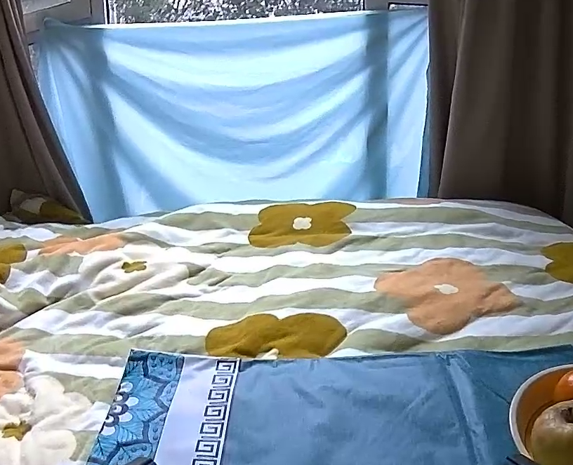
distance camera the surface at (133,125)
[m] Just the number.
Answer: 1.764
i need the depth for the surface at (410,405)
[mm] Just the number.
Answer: 490
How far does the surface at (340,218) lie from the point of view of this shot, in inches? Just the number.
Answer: 55.6
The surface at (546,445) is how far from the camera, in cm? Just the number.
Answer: 35.7
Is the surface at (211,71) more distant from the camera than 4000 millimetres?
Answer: no
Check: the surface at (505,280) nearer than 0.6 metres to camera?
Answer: no
